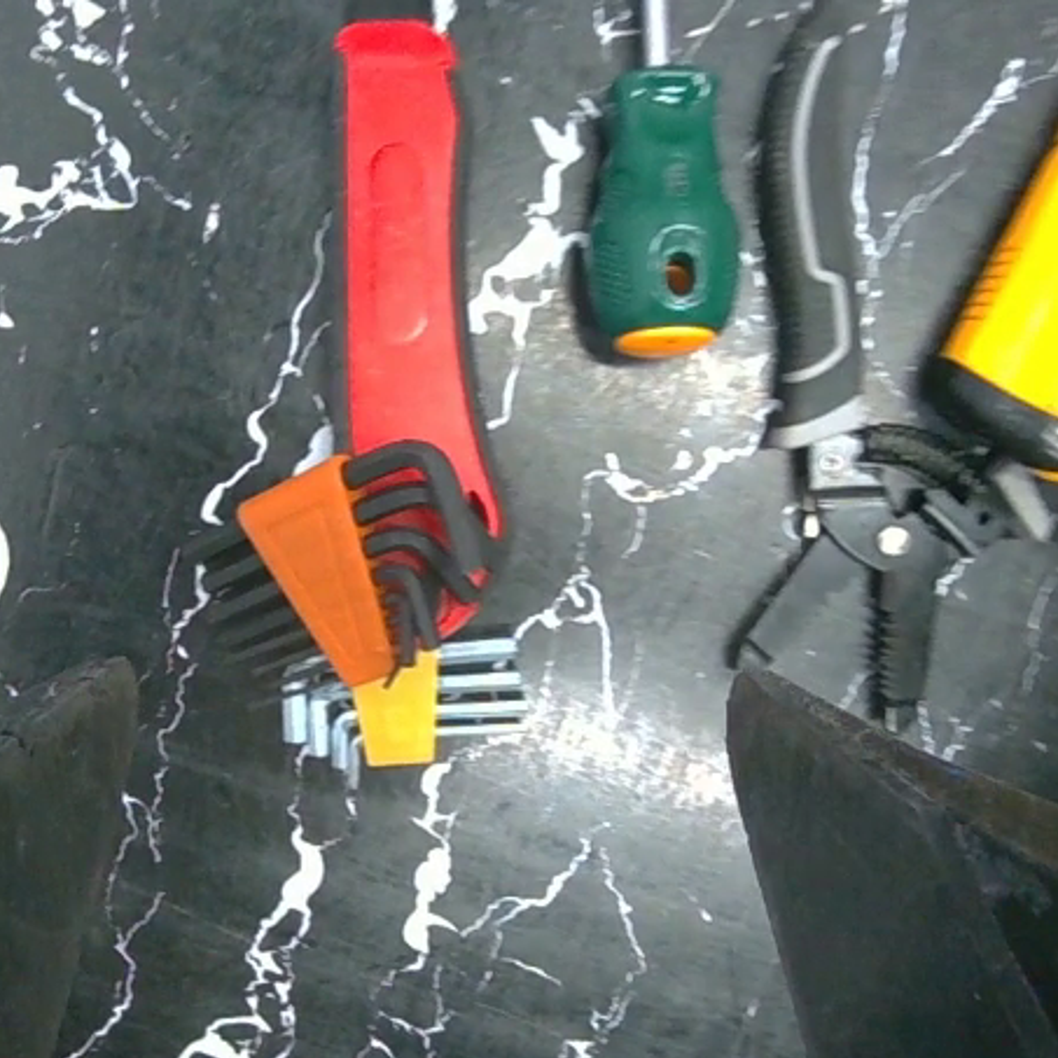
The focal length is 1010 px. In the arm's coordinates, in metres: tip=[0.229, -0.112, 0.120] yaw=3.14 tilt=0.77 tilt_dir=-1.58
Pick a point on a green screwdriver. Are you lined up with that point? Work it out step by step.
Green screwdriver: pixel (662, 223)
Spot straight below the gripper: (428, 613)
Offset right in the image ~ 0.050 m
Offset up in the image ~ 0.083 m
Image right, in the arm's axes = (cos(yaw), sin(yaw)) = (cos(3.14), sin(3.14)) = (-1.000, 0.002)
Image up, in the arm's axes = (-sin(yaw), cos(yaw)) = (-0.002, -1.000)
Move = offset right * image right + offset up * image up = 0.050 * (-1.000, 0.002) + 0.083 * (-0.002, -1.000) = (-0.050, -0.083) m
New position = tip + move = (0.229, -0.112) + (-0.050, -0.083) = (0.179, -0.195) m
Length of the move = sqrt((-0.050)**2 + (-0.083)**2) = 0.097 m
Lined up (within 0.02 m)? 0.097 >= 0.02, so no
